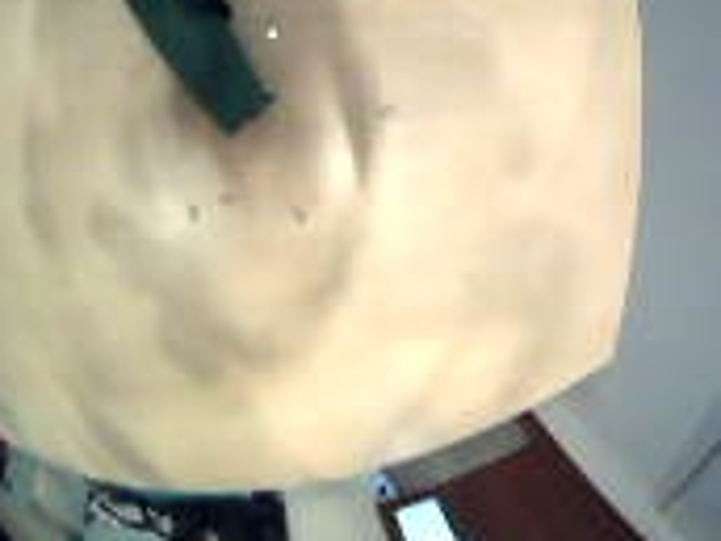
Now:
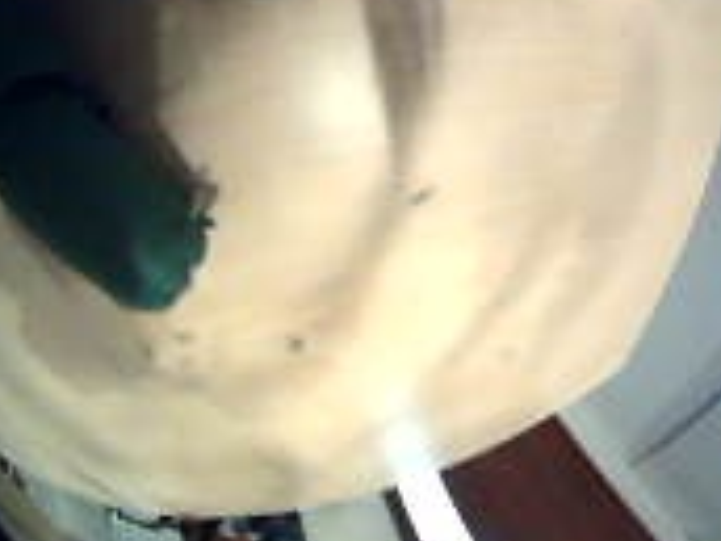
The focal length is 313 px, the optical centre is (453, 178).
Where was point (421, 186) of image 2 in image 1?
[384, 103]
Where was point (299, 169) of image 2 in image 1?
[321, 93]
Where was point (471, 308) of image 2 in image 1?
[427, 217]
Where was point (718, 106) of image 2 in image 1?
[628, 86]
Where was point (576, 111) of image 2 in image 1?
[483, 75]
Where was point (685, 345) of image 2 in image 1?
[697, 371]
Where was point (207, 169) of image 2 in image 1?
[274, 88]
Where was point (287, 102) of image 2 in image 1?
[319, 58]
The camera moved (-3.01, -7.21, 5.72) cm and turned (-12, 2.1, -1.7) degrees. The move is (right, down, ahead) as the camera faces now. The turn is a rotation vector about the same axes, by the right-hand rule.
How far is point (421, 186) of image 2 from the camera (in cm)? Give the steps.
In image 1: (384, 103)
Lens distortion: small
Corrected for the turn = (384, 103) rotated by (12, -2.1, 1.7) degrees = (369, 25)
Parallax in y = 25 − 186 = -161 px
Pixels from centre = 25 − 178 = -153 px
Depth = (focal length × move down − pixels from centre × move ahead) / parallax = (313 × (-7.21) − (-153) × 5.72) / (-161) = (-2256.73 − (-875.16)) / (-161) = -1381.57 / (-161) = 8.6 cm
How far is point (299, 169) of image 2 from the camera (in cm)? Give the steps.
In image 1: (321, 93)
Lens distortion: too large to triangulate
Estimated depth ≈ 7.6 cm
